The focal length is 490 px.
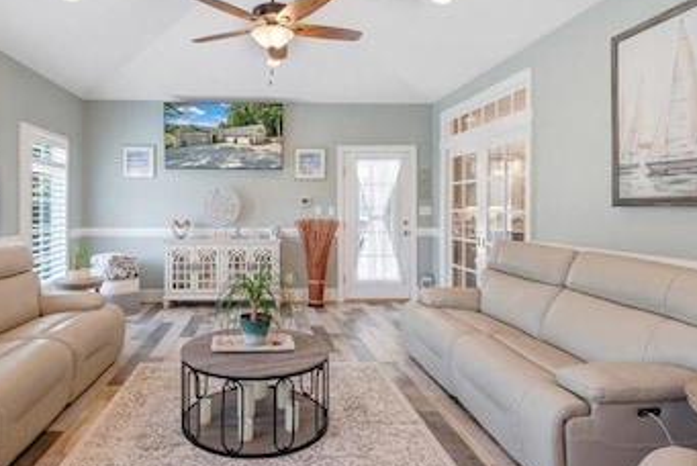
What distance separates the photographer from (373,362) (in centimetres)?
413

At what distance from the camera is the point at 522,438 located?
8.31 ft

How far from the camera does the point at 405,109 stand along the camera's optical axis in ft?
21.6

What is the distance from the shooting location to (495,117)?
504 cm

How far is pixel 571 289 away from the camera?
3439 mm

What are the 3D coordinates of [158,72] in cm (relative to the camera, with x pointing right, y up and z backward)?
(-228, 191, -539)

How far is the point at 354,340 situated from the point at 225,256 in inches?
81.0

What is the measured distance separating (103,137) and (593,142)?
17.7 ft

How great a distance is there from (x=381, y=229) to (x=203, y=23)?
133 inches

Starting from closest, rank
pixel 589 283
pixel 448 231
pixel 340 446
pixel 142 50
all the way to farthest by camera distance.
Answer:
pixel 340 446, pixel 589 283, pixel 142 50, pixel 448 231

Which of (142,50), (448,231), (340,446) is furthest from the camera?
(448,231)

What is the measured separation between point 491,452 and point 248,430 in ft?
4.29

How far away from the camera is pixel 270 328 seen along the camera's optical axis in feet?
10.0

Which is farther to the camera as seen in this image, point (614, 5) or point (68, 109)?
point (68, 109)

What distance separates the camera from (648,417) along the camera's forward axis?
2.38 meters

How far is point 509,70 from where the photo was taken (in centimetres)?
470

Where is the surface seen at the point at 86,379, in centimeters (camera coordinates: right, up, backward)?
(-180, -99, -313)

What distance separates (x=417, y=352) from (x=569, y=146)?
6.35ft

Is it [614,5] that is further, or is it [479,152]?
[479,152]

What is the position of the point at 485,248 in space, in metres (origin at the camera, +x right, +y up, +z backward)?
(1.33, -0.13, -5.24)

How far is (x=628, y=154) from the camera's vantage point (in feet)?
10.8

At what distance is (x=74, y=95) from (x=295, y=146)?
111 inches
